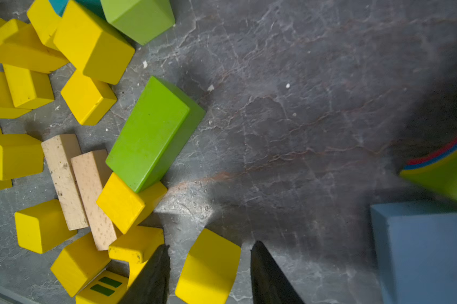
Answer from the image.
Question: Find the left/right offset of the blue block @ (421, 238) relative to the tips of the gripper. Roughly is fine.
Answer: 100 mm right

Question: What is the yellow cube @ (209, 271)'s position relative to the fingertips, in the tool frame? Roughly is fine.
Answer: 0 mm right, 15 mm down and 3 mm forward

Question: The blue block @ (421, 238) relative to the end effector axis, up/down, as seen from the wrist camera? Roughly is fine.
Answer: 17 mm up

